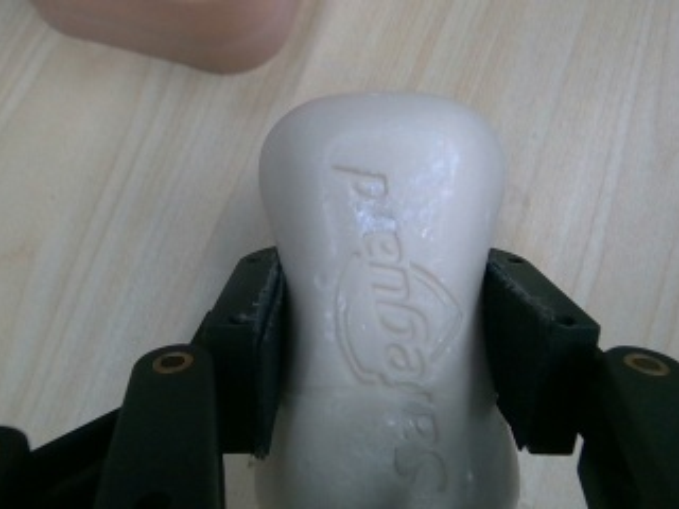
Find the distance between the white soap bar @ <389, 308> and the camera. 2.8 in.
At what distance from the camera does pixel <232, 420> appear? 2.8 in.
Of pixel <279, 406> and pixel <419, 47>, which one is farther from the camera? Pixel <419, 47>.
Looking at this photo, is pixel <610, 382> or pixel <85, 276> farther from where the picture was taken? Pixel <85, 276>.
Relative to the camera, is pixel <552, 204> farther off than pixel <453, 435>? Return a boolean. True
Now find how far the white soap bar @ <389, 308> is from pixel <85, 276>. 4.1 in.
